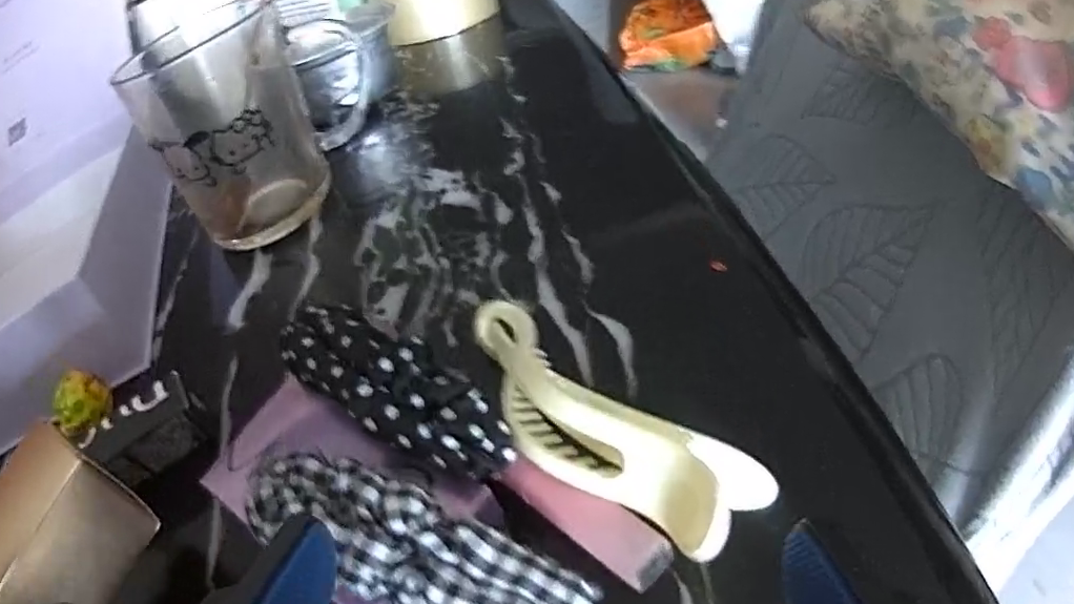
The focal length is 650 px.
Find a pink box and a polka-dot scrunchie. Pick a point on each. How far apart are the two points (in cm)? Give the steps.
Pink box: pixel (584, 519), depth: about 16.0 cm
Polka-dot scrunchie: pixel (406, 403), depth: about 16.9 cm
Gap across the image: about 5.5 cm
Depth gap = 16.9 - 16.0 = 0.9 cm
Distance = sqrt(gap across the image^2 + depth gap^2) = sqrt(5.5^2 + 0.9^2) = 5.6 cm
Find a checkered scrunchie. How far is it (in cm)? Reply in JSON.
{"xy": [469, 571], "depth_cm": 13.8}
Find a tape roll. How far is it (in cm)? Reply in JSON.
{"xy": [442, 15], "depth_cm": 44.4}
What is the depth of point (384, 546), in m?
0.135
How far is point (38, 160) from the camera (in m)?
0.342
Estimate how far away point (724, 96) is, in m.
1.723
